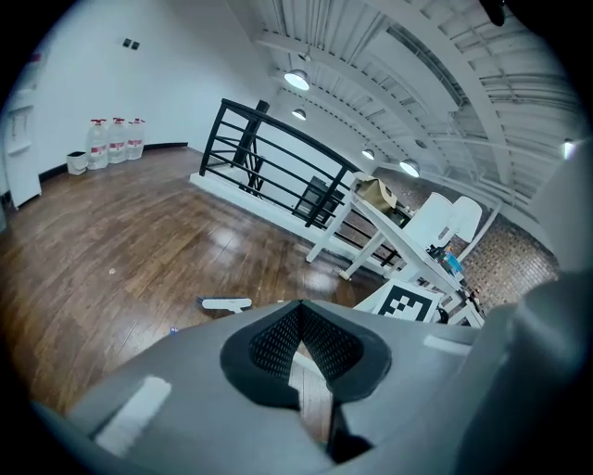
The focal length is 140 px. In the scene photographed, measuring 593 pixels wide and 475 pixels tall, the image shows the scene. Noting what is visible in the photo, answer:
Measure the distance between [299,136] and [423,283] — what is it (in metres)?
3.496

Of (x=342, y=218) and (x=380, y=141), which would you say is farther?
(x=380, y=141)

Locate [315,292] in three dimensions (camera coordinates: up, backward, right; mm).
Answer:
(-477, -1063, 143)

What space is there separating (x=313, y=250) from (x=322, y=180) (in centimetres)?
548.3

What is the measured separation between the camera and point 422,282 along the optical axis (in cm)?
231.3

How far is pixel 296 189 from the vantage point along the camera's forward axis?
520.8 cm

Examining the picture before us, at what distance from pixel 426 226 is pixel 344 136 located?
6.110 m

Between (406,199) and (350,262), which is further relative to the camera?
(406,199)

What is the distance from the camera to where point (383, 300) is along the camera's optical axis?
0.146m

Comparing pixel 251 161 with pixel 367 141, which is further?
pixel 367 141

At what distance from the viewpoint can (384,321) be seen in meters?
0.067

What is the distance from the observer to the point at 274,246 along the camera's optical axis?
4.181ft

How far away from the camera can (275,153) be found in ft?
15.910

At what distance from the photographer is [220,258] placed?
2.834ft

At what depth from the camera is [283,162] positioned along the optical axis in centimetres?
504.2

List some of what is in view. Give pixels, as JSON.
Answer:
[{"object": "black railing", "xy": [268, 159]}]

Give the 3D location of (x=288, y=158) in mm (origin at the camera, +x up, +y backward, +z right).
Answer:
(2860, -4976, -342)

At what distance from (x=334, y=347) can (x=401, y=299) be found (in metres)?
0.114
